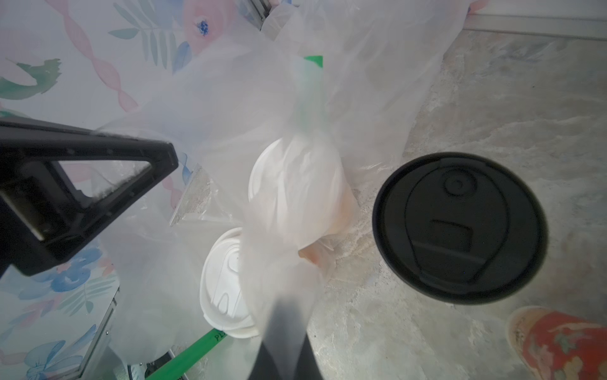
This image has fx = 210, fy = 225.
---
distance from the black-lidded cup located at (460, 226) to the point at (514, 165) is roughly 9 inches
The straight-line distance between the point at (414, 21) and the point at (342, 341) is 19 inches.
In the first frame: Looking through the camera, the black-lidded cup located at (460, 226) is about 5 inches away.
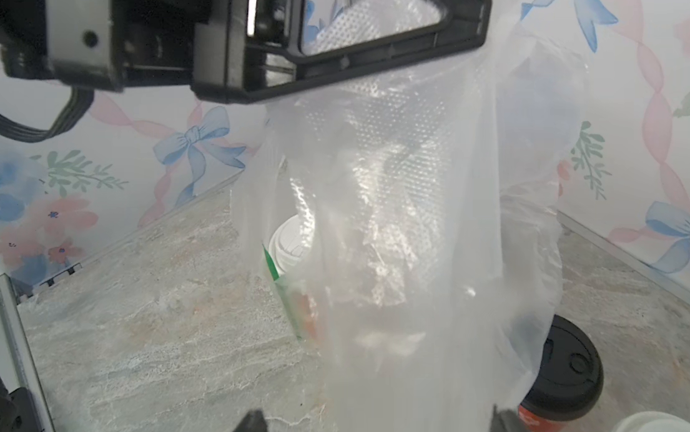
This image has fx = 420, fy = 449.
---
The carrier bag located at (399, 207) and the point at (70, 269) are 30 inches apart.
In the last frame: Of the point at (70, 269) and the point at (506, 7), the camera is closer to the point at (506, 7).
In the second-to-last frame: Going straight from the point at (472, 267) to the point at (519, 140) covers 10 inches.
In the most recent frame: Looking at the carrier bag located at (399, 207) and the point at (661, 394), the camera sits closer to the carrier bag located at (399, 207).
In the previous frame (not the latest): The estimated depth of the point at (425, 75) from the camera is 13 inches.
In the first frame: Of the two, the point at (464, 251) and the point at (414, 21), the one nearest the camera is the point at (464, 251).
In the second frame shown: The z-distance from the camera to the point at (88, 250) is 31 inches.
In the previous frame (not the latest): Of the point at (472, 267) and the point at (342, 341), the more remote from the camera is the point at (342, 341).
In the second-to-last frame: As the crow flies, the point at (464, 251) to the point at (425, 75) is 12 inches.
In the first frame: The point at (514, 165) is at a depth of 10 inches.
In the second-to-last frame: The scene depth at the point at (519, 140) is 10 inches.
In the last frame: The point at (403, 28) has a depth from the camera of 5 inches.
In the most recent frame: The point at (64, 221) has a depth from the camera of 29 inches.
